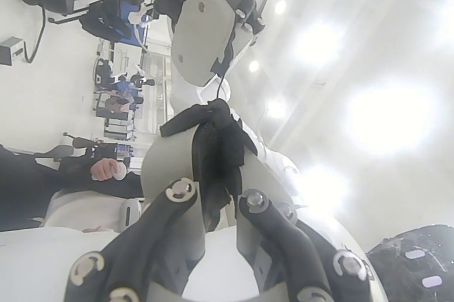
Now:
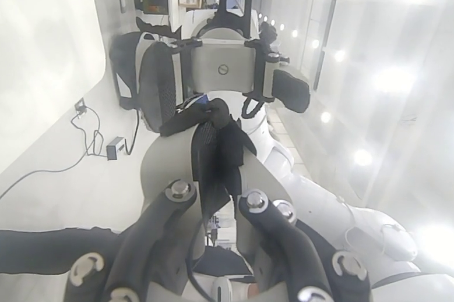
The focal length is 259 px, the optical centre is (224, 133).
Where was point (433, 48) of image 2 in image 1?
[356, 22]
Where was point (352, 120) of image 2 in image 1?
[275, 74]
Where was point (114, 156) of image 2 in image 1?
[8, 61]
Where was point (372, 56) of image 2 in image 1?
[307, 16]
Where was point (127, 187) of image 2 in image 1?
[26, 101]
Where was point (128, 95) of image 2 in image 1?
out of view
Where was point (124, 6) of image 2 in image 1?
out of view
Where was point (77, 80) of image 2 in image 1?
out of view
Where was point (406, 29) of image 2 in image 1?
out of view
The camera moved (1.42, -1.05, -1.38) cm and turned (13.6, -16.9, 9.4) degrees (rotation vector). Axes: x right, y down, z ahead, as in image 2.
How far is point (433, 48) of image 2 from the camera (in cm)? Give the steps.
Same point in image 1: (356, 22)
Lens distortion: small
Without the rotation = (356, 22) rotated by (-13.6, 16.9, -9.4) degrees = (435, 46)
Disparity in x = 435 − 433 = 2 px, too small to triangulate
Depth ≈ 385.2 cm
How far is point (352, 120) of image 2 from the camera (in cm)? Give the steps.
Same point in image 1: (275, 74)
Lens distortion: small
Without the rotation = (275, 74) rotated by (-13.6, 16.9, -9.4) degrees = (352, 119)
Disparity in y = 119 − 120 = -1 px, too small to triangulate
Depth ≈ 516.9 cm
